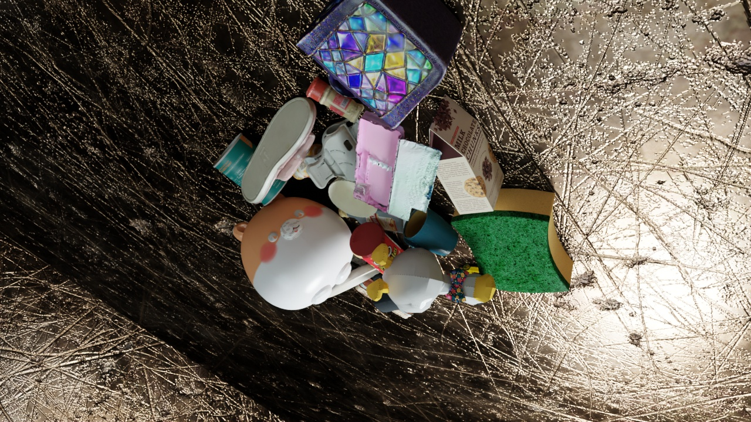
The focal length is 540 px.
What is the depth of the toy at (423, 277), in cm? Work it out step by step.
Opposite edges: (368, 295), (493, 277)
Real size ≈ 27.4 cm
Size in pixels = √((493 − 368)² + (295 − 277)²) = 126 px
Depth = focal length × real size ÷ size in pixels = 540 × 27.4 ÷ 126 = 117.4 cm
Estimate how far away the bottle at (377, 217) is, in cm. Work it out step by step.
Opposite edges: (338, 208), (404, 226)
Real size ≈ 15.8 cm
Size in pixels = √((404 − 338)² + (226 − 208)²) = 68 px
Depth = focal length × real size ÷ size in pixels = 540 × 15.8 ÷ 68 = 125.5 cm
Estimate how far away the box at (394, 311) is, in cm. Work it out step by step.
Opposite edges: (365, 280), (407, 318)
Real size ≈ 16.1 cm
Size in pixels = √((407 − 365)² + (318 − 280)²) = 57 px
Depth = focal length × real size ÷ size in pixels = 540 × 16.1 ÷ 57 = 152.5 cm
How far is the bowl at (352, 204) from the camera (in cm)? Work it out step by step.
Opposite edges: (335, 179), (368, 217)
Real size ≈ 11.0 cm
Size in pixels = √((368 − 335)² + (217 − 179)²) = 50 px
Depth = focal length × real size ÷ size in pixels = 540 × 11.0 ÷ 50 = 118.8 cm
